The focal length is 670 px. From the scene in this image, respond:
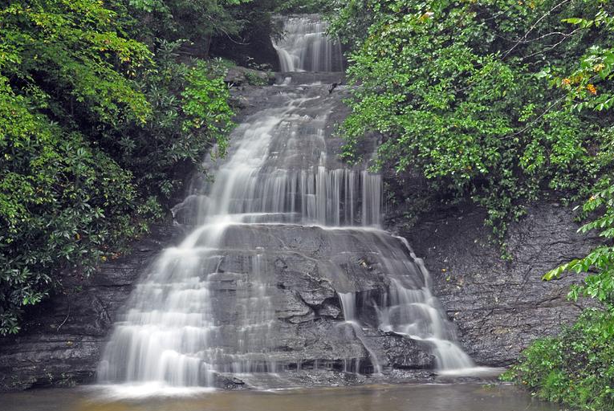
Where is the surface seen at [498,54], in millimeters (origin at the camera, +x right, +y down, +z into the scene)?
(3820, -3012, 13473)

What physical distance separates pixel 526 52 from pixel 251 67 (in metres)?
12.3

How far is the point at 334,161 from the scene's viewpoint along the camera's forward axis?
679 inches

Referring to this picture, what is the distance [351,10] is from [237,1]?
3.66 meters

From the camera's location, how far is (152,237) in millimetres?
15269

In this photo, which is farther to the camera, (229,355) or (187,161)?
(187,161)

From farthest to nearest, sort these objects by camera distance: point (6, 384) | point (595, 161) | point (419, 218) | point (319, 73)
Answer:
point (319, 73), point (419, 218), point (595, 161), point (6, 384)

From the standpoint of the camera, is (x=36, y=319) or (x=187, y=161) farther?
(x=187, y=161)

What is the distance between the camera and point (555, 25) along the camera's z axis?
15976 mm

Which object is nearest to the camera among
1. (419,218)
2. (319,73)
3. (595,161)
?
(595,161)

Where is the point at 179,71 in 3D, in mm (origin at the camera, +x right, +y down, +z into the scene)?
(-3223, -3393, 17010)

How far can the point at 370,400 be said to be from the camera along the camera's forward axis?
10.4m

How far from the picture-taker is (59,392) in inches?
447

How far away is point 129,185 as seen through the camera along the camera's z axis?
14.7m

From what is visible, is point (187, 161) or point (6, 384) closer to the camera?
point (6, 384)

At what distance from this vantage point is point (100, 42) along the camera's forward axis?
13.5 metres

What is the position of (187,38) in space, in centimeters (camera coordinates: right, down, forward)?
(-361, -502, 2034)

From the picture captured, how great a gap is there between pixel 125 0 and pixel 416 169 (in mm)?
8557

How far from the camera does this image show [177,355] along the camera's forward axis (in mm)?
11899

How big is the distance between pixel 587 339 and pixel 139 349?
7556 millimetres

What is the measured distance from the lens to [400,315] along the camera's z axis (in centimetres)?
1368

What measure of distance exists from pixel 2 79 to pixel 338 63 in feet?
58.3

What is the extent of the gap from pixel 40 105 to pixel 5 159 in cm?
138
